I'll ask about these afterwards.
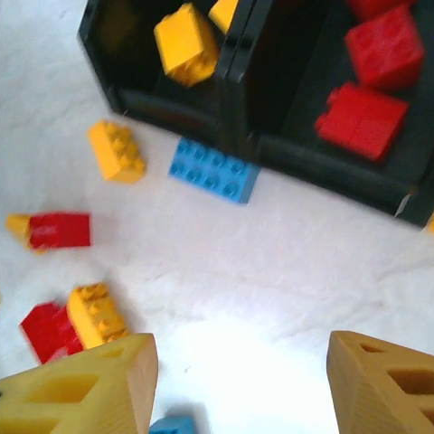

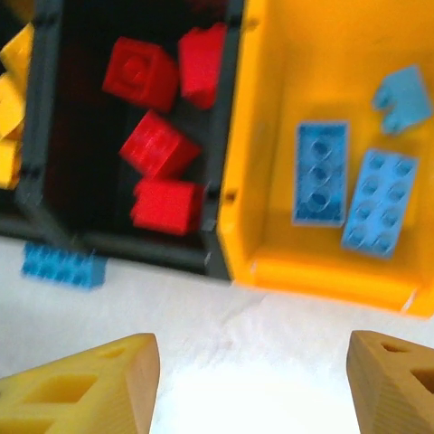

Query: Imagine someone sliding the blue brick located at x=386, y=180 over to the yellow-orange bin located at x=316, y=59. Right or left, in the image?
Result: left
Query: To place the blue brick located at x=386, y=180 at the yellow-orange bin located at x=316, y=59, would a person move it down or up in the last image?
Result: up
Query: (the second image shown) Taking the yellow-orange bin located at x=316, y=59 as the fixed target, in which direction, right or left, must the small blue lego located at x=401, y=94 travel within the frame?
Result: left
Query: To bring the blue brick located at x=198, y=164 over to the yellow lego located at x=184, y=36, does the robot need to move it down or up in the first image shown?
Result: up
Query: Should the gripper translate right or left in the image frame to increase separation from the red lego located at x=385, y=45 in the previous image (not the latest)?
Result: left
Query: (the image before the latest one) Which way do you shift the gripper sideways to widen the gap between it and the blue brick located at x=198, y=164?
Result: right
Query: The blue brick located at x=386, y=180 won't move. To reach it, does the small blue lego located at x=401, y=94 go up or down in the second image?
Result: down
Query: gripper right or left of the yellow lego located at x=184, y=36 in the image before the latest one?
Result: right
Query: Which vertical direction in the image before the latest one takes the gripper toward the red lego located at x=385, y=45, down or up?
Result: up
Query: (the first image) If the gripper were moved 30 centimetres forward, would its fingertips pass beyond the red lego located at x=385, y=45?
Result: Yes.
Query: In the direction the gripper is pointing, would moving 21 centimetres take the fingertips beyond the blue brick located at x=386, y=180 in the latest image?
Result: Yes.
